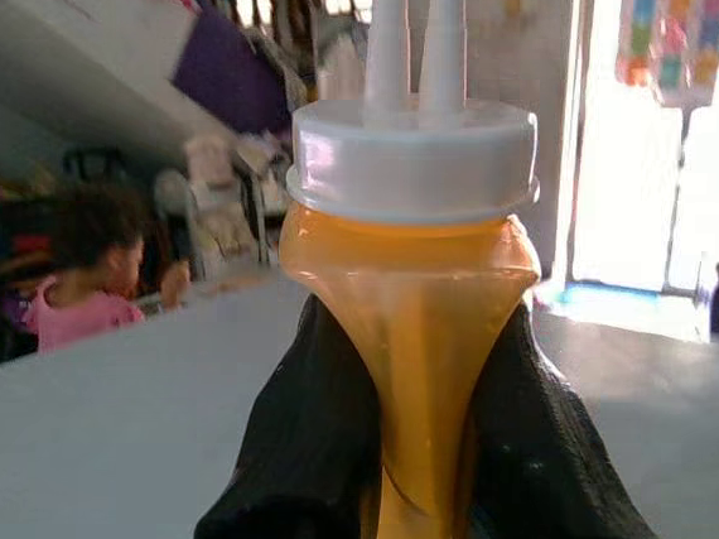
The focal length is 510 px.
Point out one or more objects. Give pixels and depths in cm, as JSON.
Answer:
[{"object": "white cap", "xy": [411, 162], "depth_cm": 5.9}]

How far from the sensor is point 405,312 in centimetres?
6.1

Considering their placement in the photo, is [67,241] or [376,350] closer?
[376,350]

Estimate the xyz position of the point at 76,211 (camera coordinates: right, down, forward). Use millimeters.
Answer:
(-520, -106, 928)

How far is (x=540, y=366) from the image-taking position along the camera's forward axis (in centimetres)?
6.5

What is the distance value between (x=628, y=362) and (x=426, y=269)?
0.492 m

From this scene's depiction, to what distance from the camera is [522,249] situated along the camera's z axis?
0.065 m

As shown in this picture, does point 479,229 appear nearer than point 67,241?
Yes

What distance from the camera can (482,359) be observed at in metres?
0.065

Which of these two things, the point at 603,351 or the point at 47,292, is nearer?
the point at 603,351

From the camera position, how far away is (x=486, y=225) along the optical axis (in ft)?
0.211

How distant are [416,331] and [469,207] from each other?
1.6cm

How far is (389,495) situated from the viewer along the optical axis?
2.80 inches

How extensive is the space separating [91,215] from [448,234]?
100.9cm

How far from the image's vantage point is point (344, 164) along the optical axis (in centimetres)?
6.2

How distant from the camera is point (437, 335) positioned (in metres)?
0.062

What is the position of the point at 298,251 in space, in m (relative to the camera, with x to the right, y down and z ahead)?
(-0.008, -0.002, 0.066)
